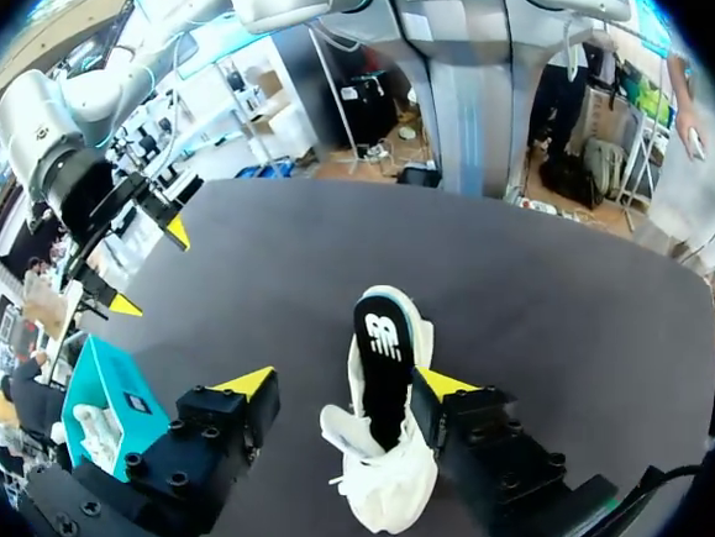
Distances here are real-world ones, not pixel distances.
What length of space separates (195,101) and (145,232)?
89.10 inches

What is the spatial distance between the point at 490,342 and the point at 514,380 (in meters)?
0.063

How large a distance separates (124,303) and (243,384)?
193 millimetres

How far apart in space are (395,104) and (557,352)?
8.374ft

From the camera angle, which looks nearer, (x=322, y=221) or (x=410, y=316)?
(x=410, y=316)

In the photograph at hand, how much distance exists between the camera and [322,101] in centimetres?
175.9

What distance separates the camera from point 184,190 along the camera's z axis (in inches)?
95.01

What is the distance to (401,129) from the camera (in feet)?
6.935

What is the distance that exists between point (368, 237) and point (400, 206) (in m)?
0.094

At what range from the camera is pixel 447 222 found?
0.439 m

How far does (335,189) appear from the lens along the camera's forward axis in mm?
579

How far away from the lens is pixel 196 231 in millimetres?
676

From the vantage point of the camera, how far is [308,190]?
606 millimetres

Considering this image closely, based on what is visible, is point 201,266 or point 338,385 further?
point 201,266

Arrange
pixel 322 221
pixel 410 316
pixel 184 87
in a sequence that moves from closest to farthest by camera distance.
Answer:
pixel 410 316 < pixel 322 221 < pixel 184 87

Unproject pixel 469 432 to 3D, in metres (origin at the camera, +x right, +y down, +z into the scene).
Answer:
(0.035, 0.050, 0.063)

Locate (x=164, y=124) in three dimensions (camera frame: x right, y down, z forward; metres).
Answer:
(-3.367, -2.590, 3.147)

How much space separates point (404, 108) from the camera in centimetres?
223.4

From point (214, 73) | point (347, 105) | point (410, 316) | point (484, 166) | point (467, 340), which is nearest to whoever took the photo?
point (410, 316)

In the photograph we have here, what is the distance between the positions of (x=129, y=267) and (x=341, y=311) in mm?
3404

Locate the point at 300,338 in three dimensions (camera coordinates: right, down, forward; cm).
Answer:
(-8.7, 10.9, 38.8)

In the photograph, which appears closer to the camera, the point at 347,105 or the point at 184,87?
the point at 347,105

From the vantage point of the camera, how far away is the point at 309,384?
0.341 m
